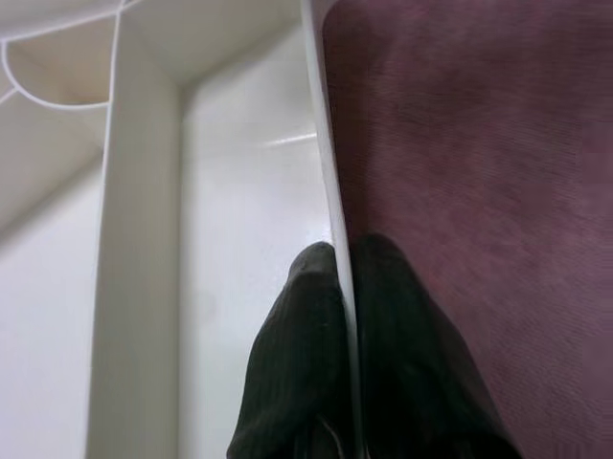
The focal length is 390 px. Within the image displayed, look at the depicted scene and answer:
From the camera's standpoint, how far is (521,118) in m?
0.14

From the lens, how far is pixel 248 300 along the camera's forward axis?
140 millimetres

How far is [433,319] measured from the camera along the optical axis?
0.06 meters

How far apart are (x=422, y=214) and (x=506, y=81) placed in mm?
66

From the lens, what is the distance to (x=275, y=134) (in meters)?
0.16

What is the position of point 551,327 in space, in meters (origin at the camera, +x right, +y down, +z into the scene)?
(0.072, 0.030, 0.116)

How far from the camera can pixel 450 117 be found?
15.2 cm

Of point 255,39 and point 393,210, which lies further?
point 255,39

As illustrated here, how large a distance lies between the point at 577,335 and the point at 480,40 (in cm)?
12.1

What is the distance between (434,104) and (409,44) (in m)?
0.04

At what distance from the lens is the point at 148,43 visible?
16.2 centimetres

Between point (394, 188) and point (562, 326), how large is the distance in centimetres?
7.0

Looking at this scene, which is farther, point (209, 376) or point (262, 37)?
point (262, 37)

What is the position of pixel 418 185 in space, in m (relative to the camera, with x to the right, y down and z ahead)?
(0.040, -0.016, 0.144)

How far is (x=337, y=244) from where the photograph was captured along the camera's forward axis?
0.08 meters

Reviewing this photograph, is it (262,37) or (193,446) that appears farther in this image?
(262,37)

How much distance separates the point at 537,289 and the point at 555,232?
2.0 cm

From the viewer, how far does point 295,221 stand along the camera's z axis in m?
0.15

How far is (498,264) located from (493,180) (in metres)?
0.03

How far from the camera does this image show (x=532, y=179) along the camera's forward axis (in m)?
0.13

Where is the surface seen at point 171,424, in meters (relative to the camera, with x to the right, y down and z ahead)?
(-0.047, 0.066, 0.130)
